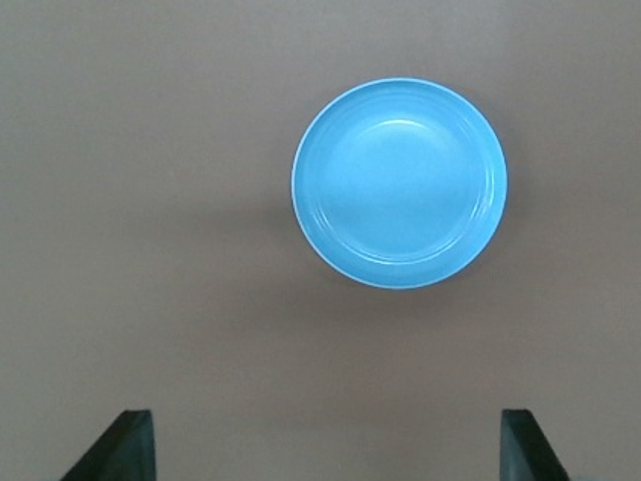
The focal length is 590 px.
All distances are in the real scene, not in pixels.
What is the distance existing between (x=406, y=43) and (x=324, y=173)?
0.465 ft

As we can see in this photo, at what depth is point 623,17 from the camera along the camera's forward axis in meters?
0.500

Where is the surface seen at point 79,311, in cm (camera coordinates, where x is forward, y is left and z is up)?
(61.5, 24.0, -7.0)

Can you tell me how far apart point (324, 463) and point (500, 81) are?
43.1 cm

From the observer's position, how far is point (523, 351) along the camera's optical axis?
0.591 meters

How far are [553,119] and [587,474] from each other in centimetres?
38.0

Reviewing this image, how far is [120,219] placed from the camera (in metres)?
0.586

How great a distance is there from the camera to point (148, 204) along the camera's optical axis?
0.579m

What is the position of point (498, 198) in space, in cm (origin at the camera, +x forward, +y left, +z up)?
(52.9, -16.4, 3.9)

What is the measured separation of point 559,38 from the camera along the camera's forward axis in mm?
509

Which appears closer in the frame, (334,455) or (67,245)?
(67,245)

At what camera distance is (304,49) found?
0.530 metres

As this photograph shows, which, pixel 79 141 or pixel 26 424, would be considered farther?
pixel 26 424

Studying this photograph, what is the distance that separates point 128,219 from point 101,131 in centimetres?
8.7

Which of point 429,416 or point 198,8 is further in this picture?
point 429,416

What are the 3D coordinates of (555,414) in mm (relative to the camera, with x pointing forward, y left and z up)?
(606, -244, -182)

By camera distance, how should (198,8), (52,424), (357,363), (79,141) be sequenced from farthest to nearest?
(52,424), (357,363), (79,141), (198,8)

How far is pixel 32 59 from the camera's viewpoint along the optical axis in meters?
0.551

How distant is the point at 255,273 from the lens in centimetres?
59.0

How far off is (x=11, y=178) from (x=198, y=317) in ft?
0.732

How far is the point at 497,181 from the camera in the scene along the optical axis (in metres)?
0.526

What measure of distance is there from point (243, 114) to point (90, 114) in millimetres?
144

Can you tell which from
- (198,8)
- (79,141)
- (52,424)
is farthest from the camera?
(52,424)
